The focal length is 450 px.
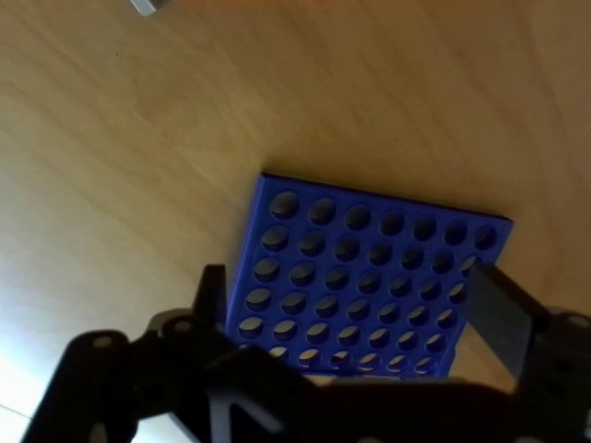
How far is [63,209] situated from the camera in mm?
353

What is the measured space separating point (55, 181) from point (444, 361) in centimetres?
42.8

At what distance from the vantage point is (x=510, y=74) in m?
0.375

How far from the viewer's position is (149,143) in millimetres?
338

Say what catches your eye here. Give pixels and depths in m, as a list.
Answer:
- blue grid panel [358, 266]: 0.419 m

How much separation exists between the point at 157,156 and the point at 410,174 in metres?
0.218

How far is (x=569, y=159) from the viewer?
43.9 cm

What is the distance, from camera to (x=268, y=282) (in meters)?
0.401

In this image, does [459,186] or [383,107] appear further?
[459,186]

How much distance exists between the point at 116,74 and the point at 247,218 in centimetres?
15.8

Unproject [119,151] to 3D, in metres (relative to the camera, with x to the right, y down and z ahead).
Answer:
(-0.134, -0.053, 0.337)

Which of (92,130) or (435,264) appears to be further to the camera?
(435,264)

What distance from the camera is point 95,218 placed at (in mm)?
364

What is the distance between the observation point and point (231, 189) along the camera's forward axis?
0.378m

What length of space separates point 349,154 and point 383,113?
0.138ft

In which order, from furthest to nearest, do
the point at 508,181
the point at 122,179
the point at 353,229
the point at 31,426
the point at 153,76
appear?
the point at 508,181, the point at 353,229, the point at 122,179, the point at 153,76, the point at 31,426

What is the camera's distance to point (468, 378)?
61.2 centimetres

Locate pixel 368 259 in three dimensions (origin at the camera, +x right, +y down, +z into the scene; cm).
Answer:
(6.6, 3.5, 42.0)
